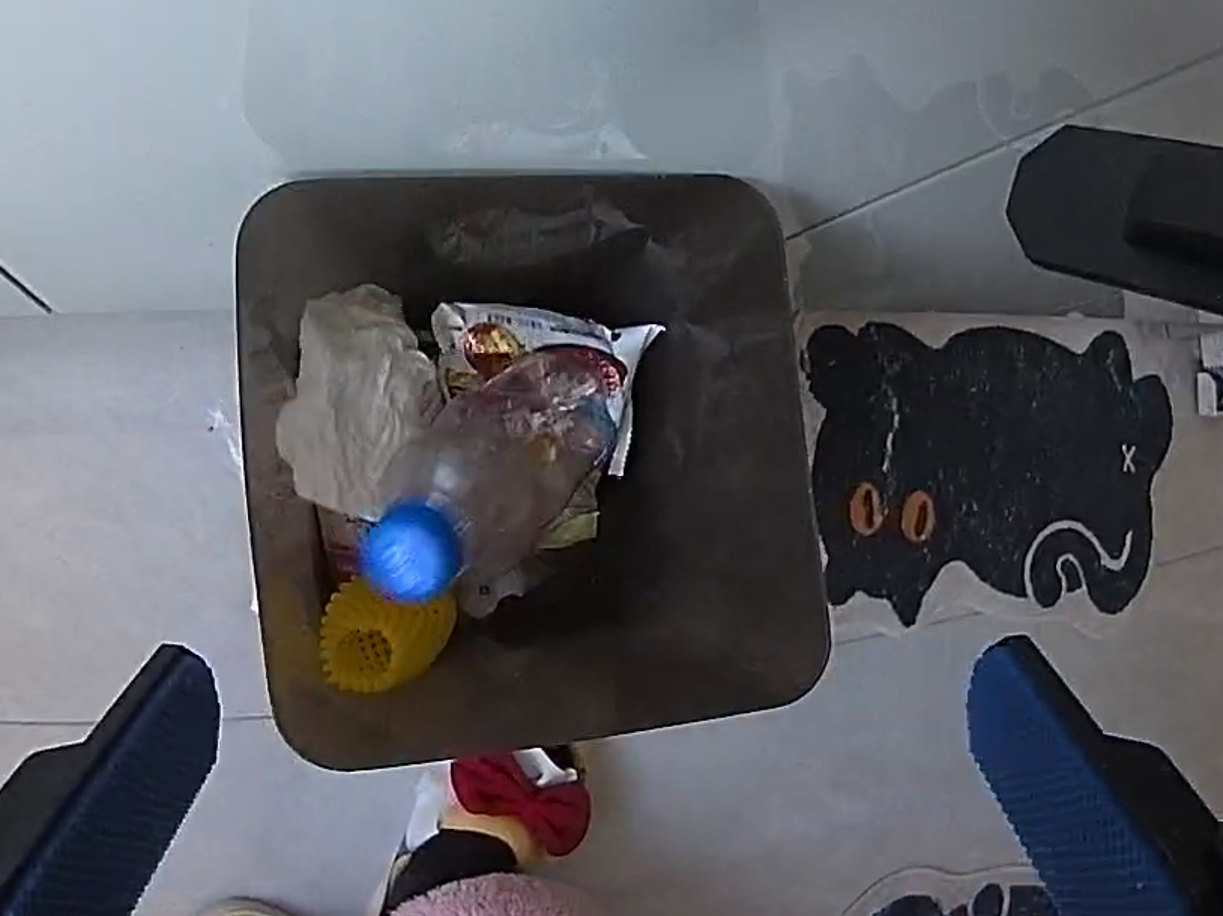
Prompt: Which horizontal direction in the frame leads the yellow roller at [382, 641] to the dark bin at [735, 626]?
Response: Right

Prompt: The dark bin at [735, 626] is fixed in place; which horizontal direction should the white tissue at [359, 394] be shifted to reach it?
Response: Right

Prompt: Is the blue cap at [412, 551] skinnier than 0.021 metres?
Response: No

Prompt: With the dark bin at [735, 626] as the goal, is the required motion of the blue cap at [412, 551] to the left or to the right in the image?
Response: Right

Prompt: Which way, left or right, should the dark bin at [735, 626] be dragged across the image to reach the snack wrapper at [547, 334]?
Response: Left

